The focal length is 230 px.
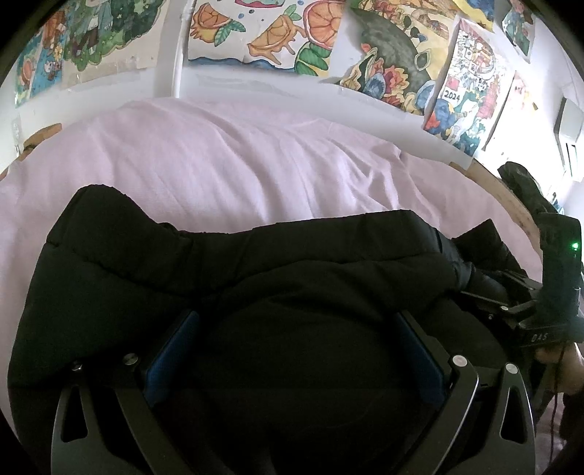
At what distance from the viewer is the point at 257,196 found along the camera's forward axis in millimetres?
189

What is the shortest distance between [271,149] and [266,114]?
113mm

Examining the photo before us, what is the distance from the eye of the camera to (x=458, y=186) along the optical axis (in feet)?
1.121

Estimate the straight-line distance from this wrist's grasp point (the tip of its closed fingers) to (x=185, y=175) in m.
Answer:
0.133

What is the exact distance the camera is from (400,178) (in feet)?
1.056

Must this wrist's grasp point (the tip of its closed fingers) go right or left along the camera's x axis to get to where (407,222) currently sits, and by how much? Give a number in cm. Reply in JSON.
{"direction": "right", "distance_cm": 7.9}

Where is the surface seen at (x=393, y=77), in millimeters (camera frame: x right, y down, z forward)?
(212, -353, 333)

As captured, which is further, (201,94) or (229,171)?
(201,94)

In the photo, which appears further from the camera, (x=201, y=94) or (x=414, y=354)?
(x=201, y=94)

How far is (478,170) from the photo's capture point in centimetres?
44.7

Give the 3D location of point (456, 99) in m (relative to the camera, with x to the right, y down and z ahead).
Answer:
(0.417, -0.376, 0.359)

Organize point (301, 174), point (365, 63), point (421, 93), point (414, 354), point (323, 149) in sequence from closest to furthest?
point (414, 354) < point (301, 174) < point (323, 149) < point (365, 63) < point (421, 93)

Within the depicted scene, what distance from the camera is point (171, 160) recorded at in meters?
0.162

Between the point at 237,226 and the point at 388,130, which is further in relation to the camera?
the point at 388,130

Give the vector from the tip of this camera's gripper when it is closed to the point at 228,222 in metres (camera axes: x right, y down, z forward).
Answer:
(-0.049, -0.054, 0.038)

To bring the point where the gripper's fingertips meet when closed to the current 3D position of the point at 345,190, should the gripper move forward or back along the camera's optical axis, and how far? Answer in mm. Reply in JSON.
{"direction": "forward", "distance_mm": 115}

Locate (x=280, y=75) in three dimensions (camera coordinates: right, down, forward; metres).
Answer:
(-0.022, -0.307, 0.314)

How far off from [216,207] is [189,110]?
0.151 meters

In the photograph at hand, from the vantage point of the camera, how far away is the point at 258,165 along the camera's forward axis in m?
0.203

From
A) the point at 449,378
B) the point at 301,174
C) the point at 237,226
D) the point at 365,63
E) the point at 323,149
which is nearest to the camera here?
the point at 449,378

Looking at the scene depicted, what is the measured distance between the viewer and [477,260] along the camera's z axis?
0.199 metres

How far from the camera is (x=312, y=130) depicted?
29.9 centimetres

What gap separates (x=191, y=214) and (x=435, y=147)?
608 millimetres

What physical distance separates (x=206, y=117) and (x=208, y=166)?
82mm

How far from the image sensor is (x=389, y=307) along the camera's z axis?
11.1cm

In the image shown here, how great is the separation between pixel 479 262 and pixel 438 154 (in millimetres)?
436

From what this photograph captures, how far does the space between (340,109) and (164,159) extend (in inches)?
14.42
